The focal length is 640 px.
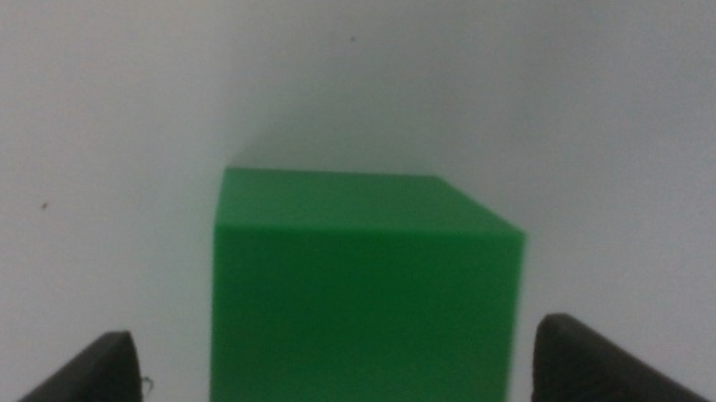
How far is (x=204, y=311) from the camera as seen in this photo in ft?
0.467

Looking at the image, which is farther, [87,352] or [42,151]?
[42,151]

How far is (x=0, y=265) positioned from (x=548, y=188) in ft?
0.395

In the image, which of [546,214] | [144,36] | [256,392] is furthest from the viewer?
[546,214]

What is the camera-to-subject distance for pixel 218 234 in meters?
0.098

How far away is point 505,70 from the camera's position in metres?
0.142

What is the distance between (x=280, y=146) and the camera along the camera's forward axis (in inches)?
5.42

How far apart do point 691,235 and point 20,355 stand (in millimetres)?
155

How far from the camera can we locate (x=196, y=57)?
0.132 m

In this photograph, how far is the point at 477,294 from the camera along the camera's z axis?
0.116 metres

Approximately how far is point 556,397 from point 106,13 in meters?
0.110

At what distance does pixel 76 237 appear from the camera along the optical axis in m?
0.134

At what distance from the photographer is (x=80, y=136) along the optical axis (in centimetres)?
13.1

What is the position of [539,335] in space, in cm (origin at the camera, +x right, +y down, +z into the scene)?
(3.2, 2.4, 11.6)

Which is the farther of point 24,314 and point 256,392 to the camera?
point 24,314

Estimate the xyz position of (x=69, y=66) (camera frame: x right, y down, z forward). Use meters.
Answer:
(-0.058, -0.027, 0.128)

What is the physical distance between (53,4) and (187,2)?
2.6 centimetres

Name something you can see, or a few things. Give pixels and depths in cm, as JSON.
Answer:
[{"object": "green cube", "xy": [364, 317], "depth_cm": 10.3}]
